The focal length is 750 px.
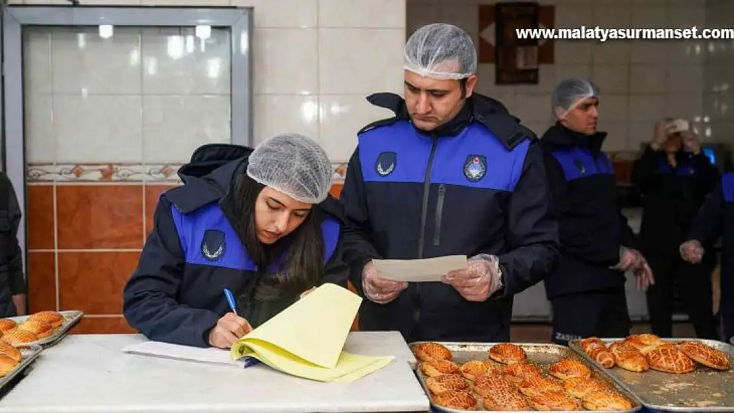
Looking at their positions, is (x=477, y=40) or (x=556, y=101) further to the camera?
(x=477, y=40)

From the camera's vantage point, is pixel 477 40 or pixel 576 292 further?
pixel 477 40

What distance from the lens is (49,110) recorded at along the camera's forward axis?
137 inches

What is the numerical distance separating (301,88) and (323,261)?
1533mm

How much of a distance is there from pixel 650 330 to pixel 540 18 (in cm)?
264

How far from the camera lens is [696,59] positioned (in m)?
6.27

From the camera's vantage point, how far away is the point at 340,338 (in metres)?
1.75

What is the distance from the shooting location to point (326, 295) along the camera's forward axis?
73.2 inches

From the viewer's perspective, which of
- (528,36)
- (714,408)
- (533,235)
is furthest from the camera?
(528,36)

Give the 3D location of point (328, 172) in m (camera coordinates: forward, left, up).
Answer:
(2.07, 0.10, 0.09)

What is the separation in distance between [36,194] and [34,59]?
2.05ft

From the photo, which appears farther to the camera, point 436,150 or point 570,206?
point 570,206

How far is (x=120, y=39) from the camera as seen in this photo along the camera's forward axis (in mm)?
3471

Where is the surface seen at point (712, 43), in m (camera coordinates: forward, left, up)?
(6.18, -2.85, 1.34)

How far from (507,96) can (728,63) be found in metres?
1.74

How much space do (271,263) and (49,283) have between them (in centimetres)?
185

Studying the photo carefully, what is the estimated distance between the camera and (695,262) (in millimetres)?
3895

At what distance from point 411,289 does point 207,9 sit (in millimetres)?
1771

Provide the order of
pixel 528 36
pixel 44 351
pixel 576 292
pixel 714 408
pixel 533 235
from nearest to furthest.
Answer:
pixel 714 408 < pixel 44 351 < pixel 533 235 < pixel 576 292 < pixel 528 36

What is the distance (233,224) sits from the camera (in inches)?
80.7

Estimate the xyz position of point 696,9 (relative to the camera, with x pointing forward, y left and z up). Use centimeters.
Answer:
(626, -275, 164)

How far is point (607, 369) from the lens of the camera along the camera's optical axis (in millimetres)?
1901

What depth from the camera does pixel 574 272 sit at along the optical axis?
346 centimetres
